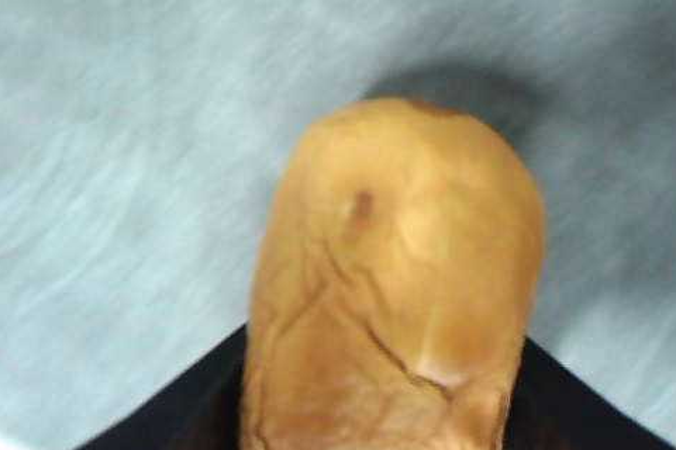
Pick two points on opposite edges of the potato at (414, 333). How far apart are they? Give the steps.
Physical size ≈ 4.3 cm
Edge pixels: (250, 299), (519, 355)
Apparent size = sqrt((519 - 250)^2 + (355 - 299)^2) = 275 px
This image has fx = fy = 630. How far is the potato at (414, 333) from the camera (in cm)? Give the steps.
Distance from the camera = focal length * physical size / apparent size = 630 * 4.3 / 275 = 9.9 cm
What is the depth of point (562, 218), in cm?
12.9
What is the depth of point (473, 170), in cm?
9.5
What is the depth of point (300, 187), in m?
0.101
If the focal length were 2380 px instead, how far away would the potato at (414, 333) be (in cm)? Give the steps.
Distance from the camera = focal length * physical size / apparent size = 2380 * 4.3 / 275 = 37.2 cm
